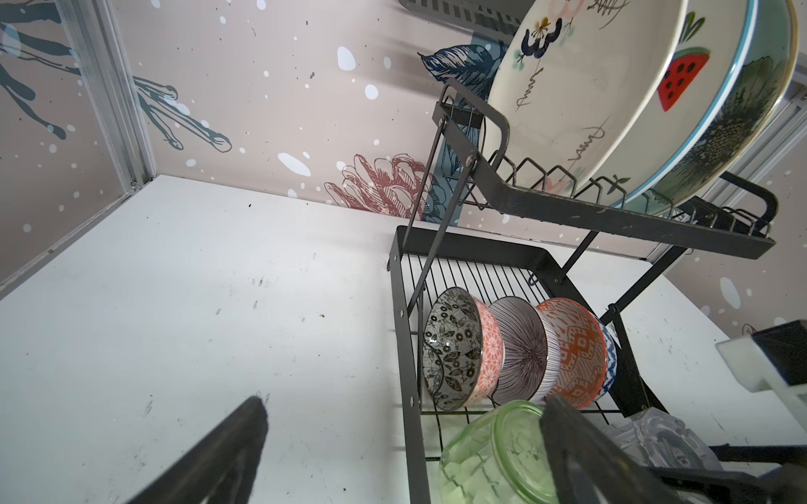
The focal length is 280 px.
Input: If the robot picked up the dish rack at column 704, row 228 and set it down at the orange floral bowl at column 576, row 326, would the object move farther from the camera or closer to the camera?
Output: Farther
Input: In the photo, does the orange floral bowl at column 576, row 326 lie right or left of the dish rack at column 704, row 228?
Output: Left
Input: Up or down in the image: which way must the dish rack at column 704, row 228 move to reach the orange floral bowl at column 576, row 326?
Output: Down
